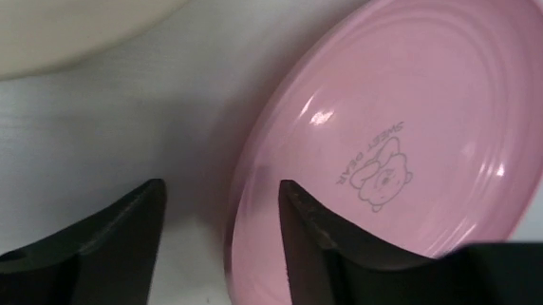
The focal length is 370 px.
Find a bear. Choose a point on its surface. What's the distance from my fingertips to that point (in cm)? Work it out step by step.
Where the fingertips would meet: at (221, 185), depth: about 14.9 cm
Bear: at (382, 179), depth: about 19.4 cm
Forward = object depth - fingertip depth = 19.4 - 14.9 = 4.5 cm
Right of the fingertips: about 8.2 cm
Down from the fingertips: about 0.2 cm
Distance = sqrt(forward^2 + right^2 + down^2) = sqrt(4.5^2 + 8.2^2 + 0.2^2) = 9.4 cm
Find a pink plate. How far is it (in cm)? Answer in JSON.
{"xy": [406, 122], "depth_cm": 18.6}
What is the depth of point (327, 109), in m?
0.163
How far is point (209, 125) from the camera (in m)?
0.143
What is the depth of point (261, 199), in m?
0.167
